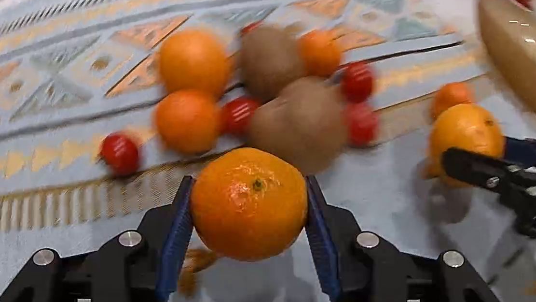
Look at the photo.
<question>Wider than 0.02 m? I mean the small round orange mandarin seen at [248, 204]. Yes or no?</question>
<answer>Yes</answer>
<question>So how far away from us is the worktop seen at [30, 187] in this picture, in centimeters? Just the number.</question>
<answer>17.0</answer>
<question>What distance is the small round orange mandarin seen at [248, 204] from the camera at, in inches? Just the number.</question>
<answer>3.6</answer>
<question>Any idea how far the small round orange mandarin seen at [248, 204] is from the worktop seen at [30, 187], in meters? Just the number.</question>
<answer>0.179</answer>
